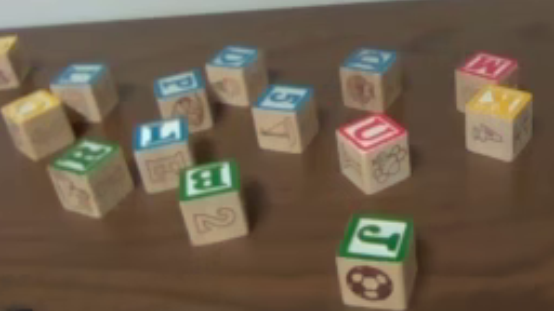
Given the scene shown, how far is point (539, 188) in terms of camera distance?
368mm

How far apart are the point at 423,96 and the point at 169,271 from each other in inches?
8.04

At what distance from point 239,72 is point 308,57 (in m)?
0.082

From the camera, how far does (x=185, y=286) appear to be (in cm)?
35.8

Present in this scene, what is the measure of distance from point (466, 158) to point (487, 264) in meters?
0.087

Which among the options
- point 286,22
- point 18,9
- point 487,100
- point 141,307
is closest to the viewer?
point 141,307

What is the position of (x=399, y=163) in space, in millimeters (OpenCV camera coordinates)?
(69, 4, 387)

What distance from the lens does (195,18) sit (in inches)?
24.99

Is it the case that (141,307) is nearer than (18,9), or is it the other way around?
(141,307)

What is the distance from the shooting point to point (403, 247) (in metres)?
0.309

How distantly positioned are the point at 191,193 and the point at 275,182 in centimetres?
6.2

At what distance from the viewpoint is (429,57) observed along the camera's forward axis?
508 mm

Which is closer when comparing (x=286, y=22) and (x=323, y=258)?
(x=323, y=258)

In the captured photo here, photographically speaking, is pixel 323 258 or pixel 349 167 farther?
pixel 349 167

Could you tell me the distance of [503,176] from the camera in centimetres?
38.2

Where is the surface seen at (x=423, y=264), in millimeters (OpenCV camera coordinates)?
(72, 53, 339)

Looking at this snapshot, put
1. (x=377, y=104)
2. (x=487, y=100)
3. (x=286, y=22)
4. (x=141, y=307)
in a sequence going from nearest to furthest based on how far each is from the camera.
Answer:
(x=141, y=307), (x=487, y=100), (x=377, y=104), (x=286, y=22)

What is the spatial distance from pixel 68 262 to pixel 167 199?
6.2cm

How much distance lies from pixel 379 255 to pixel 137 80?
302 mm

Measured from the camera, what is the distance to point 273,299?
1.115 ft

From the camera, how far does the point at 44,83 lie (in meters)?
0.571

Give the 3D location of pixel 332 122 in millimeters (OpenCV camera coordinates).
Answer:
(37, -22, 457)

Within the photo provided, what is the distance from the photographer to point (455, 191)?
14.92 inches
